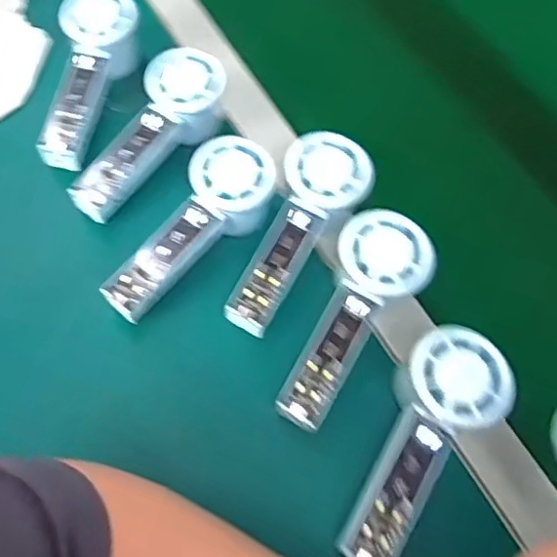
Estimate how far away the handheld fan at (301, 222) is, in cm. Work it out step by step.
Endpoints: (352, 140), (223, 312)
Physical size ≈ 15.5 cm
Apparent size = sqrt((352 - 223)^2 + (312 - 140)^2) = 215 px
Focal length ≈ 610 px
Distance from the camera = focal length * physical size / apparent size = 610 * 15.5 / 215 = 44.0 cm
